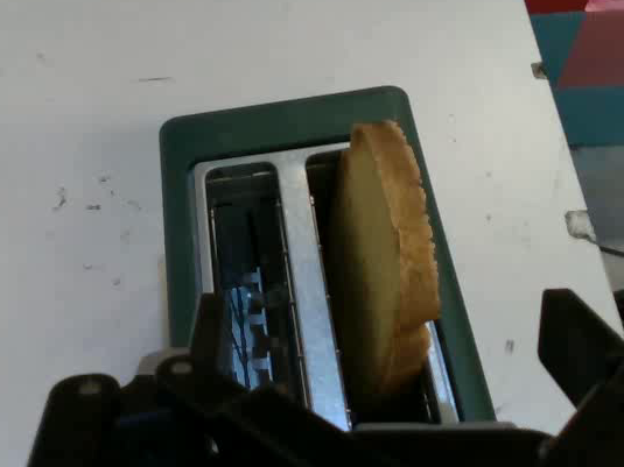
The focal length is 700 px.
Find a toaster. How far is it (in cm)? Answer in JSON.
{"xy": [264, 131], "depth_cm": 34.0}
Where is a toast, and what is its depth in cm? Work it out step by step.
Position in the image: (385, 246)
Endpoints: (363, 123), (397, 391)
Size in the image = sqrt((397 - 363)**2 + (391 - 123)**2) = 270 px
Physical size ~ 11.0 cm
Distance from the camera = focal length * physical size / size in the image = 700 * 11.0 / 270 = 28.5 cm
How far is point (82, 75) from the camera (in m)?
0.584
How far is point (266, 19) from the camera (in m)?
0.598
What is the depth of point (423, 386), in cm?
28.1
